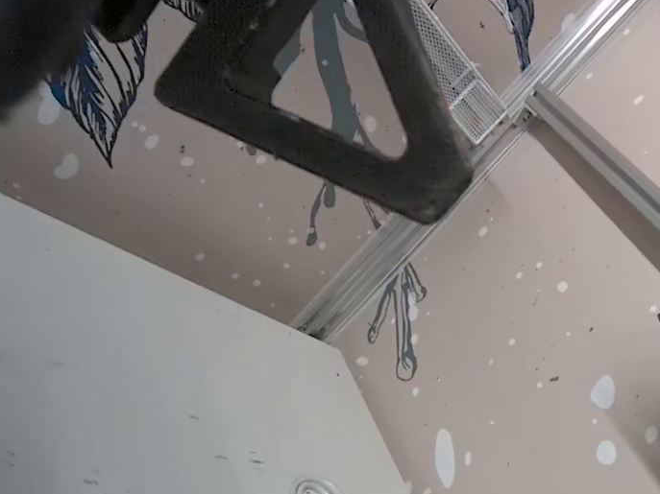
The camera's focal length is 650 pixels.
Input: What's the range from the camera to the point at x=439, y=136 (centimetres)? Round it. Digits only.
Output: 14
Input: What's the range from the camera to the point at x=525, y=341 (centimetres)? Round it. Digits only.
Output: 73
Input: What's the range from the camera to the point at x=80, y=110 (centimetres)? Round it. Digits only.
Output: 72
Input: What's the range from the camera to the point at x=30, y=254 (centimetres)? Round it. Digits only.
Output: 62
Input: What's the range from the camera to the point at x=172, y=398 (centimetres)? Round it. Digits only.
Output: 59
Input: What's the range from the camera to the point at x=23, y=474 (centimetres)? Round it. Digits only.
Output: 45
